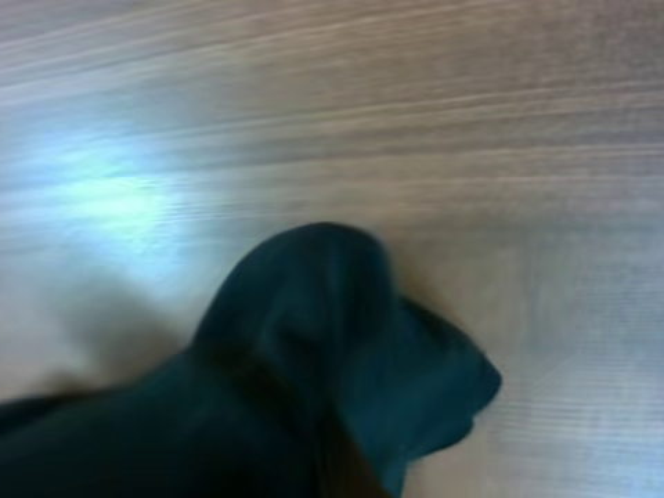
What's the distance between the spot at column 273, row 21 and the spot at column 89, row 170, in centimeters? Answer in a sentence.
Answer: The spot at column 273, row 21 and the spot at column 89, row 170 sit about 13.9 cm from each other.
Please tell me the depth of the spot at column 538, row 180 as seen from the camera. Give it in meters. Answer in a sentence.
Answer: The distance between the lens and the spot at column 538, row 180 is 0.220 m.
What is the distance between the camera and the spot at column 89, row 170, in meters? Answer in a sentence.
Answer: The camera is separated from the spot at column 89, row 170 by 0.261 m.
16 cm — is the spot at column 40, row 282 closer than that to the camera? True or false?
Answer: False
